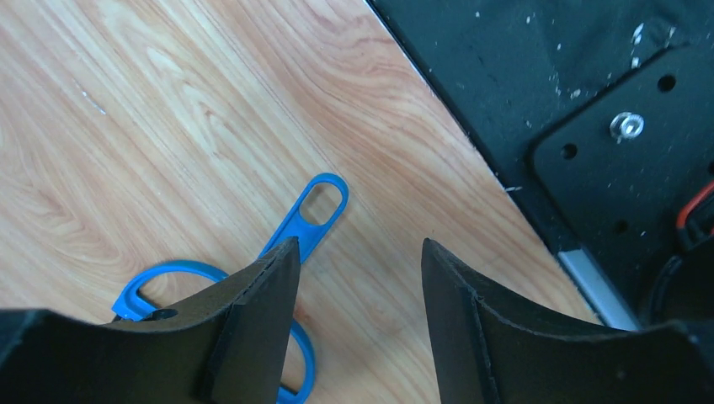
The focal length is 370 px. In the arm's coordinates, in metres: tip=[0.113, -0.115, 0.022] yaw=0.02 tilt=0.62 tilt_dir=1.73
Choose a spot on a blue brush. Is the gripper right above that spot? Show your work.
Blue brush: pixel (311, 206)
Spot straight below the gripper: (364, 231)
Offset right in the image ≈ -0.024 m
Offset up in the image ≈ 0.010 m
Image right, in the arm's axes = (cos(yaw), sin(yaw)) = (cos(0.02), sin(0.02)) = (1.000, 0.020)
Image up, in the arm's axes = (-sin(yaw), cos(yaw)) = (-0.020, 1.000)
Move = offset right × image right + offset up × image up = -0.024 × (1.000, 0.020) + 0.010 × (-0.020, 1.000) = (-0.024, 0.010) m
New position = tip + move = (0.113, -0.115) + (-0.024, 0.010) = (0.089, -0.105) m
Length of the move = √((-0.024)² + 0.010²) = 0.026 m
Lined up (within 0.02 m)? 0.026 ≥ 0.02, so no
